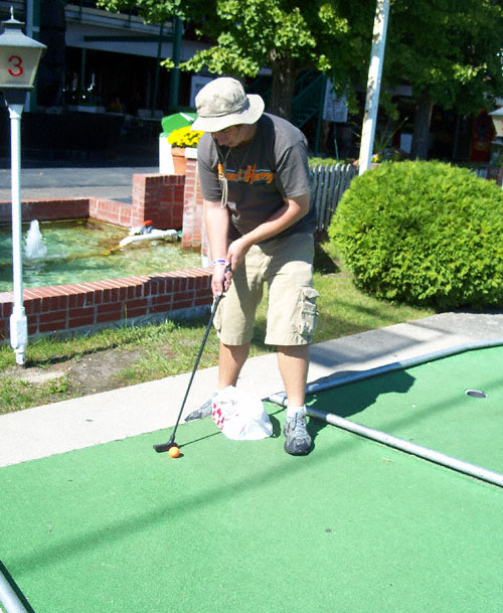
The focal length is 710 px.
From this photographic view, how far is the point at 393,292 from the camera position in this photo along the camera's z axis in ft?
21.0

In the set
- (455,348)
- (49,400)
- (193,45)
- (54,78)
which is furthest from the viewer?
(193,45)

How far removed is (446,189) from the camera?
635 centimetres

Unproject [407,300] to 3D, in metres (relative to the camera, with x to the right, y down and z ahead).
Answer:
(1.44, -0.06, 6.55)

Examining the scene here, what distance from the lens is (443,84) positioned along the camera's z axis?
1566 centimetres

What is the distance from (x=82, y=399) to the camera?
3893 millimetres

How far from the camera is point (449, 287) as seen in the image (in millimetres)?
6090

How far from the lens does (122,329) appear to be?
4895mm

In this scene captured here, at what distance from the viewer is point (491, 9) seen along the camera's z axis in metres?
14.5

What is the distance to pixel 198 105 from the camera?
10.1ft

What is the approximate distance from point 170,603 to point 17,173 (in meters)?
2.76

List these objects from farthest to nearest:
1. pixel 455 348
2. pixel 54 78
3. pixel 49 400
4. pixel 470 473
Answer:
pixel 54 78, pixel 455 348, pixel 49 400, pixel 470 473

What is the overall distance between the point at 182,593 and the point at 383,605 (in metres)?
0.66

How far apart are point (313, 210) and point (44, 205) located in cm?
560

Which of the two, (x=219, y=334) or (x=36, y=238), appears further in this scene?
(x=36, y=238)

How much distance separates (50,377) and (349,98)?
923 cm

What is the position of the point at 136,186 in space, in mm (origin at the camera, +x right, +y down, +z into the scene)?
(-1361, -1415, 8414)

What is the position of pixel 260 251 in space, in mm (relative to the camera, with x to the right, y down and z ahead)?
(42, -271, 3490)

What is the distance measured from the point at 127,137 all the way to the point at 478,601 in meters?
19.1

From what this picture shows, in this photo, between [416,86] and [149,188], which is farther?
[416,86]

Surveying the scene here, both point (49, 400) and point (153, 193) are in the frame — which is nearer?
point (49, 400)

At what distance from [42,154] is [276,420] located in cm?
1381

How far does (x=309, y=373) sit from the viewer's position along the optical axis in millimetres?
4613
